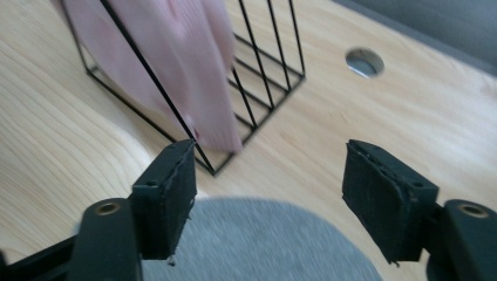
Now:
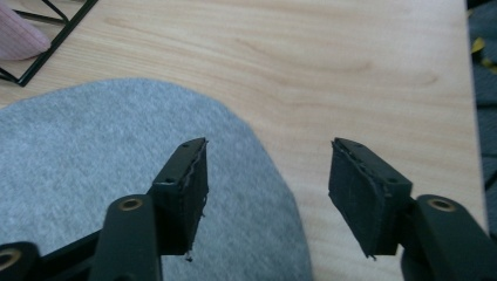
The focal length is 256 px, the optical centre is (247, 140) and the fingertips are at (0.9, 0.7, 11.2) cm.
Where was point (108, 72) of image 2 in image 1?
[281, 189]
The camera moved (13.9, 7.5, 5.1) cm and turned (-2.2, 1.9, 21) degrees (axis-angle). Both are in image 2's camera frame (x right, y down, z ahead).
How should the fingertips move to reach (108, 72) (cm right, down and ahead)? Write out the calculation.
Same point in image 1: (281, 189)
Lens distortion: small
Without the rotation = (281, 189) rotated by (2.2, -1.9, -21) degrees = (286, 165)
Shift in x = 286 - 108 = 178 px
Pixels from centre = 286 - 247 = 39 px
Depth = (focal length * move right - pixels from centre * move ahead) / shift = (256 * 13.9 - 39 * 5.1) / 178 = (3558.4 - 198.9) / 178 = 3359.5 / 178 = 18.9 cm
Right of the camera: about -10.4 cm
Down from the camera: about -5.1 cm
Offset = (right, down, depth) - fingertips = (-10.4, -5.1, 18.9) - (0.9, 0.7, 11.2) = (-11.3, -5.8, 7.7) cm
If I closed now, would that point be between the fingertips? no
